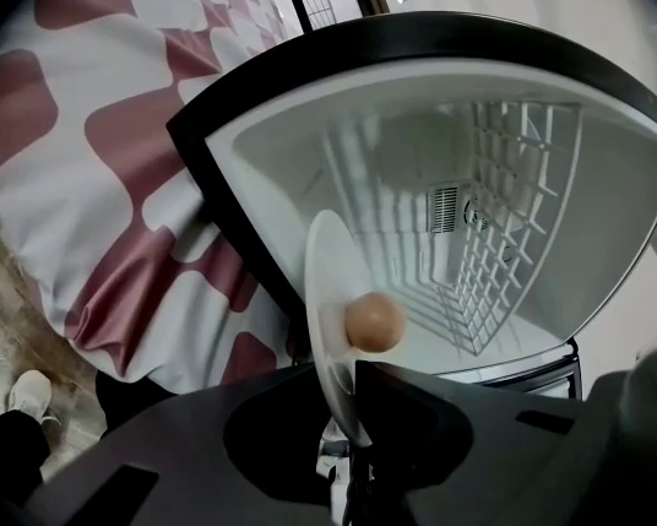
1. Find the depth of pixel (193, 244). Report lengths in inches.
4.3 in
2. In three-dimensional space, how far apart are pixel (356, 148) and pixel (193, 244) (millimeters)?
234 mm
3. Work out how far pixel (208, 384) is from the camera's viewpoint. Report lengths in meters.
0.097 m
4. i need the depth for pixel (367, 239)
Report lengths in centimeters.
34.0 cm
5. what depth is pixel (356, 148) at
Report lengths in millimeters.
239 mm
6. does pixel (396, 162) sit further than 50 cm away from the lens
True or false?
false
